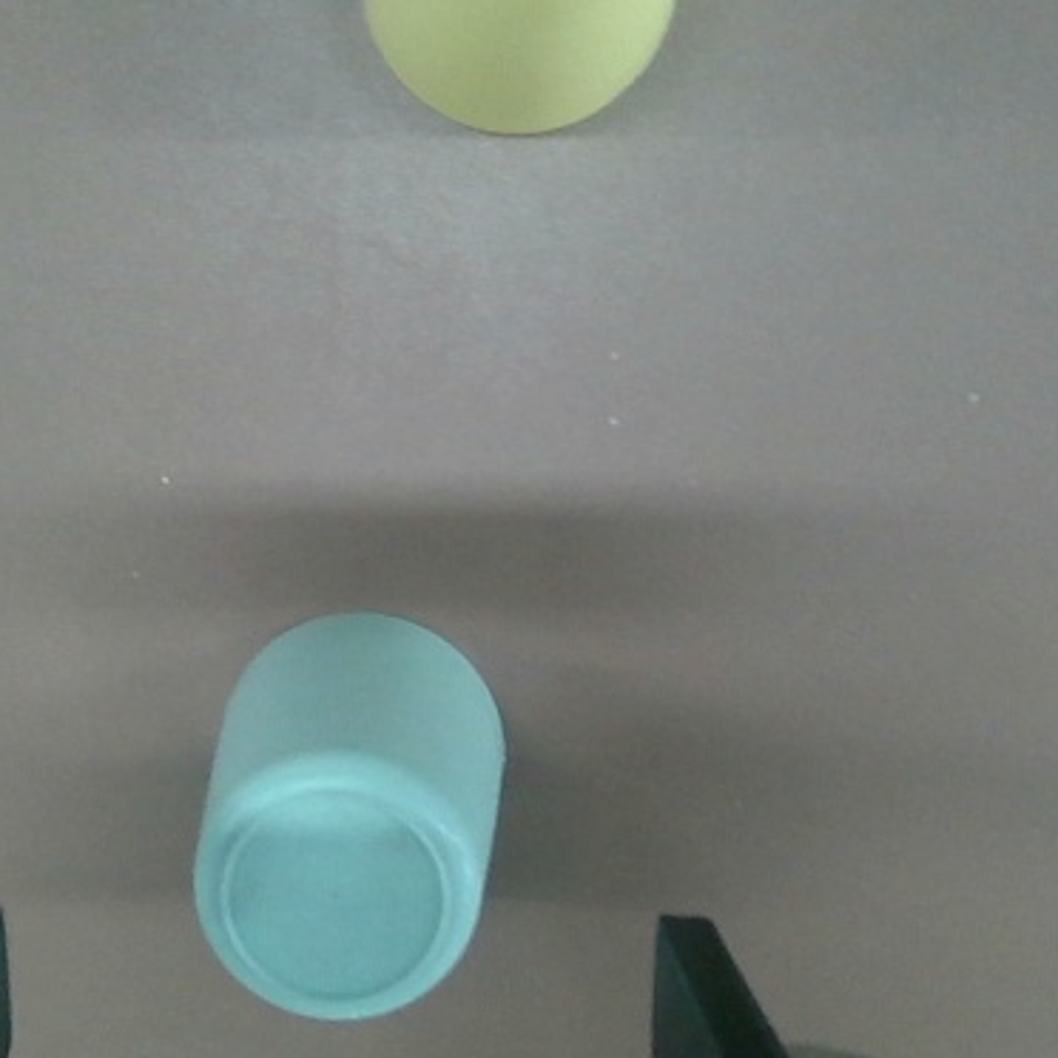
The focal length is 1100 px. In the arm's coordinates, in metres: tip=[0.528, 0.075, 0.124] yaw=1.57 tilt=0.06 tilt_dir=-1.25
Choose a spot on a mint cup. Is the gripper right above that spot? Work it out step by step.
Mint cup: pixel (351, 817)
Spot straight below the gripper: (366, 831)
Offset right in the image: about -0.003 m
Offset up in the image: about 0.003 m
Image right, in the arm's axes = (cos(yaw), sin(yaw)) = (cos(1.57), sin(1.57)) = (0.001, 1.000)
Image up, in the arm's axes = (-sin(yaw), cos(yaw)) = (-1.000, 0.001)
Move = offset right * image right + offset up * image up = -0.003 * (0.001, 1.000) + 0.003 * (-1.000, 0.001) = (-0.003, -0.003) m
New position = tip + move = (0.528, 0.075) + (-0.003, -0.003) = (0.525, 0.072) m
Length of the move = sqrt((-0.003)^2 + (-0.003)^2) = 0.004 m
Lined up (within 0.02 m)? 0.004 < 0.02, so yes
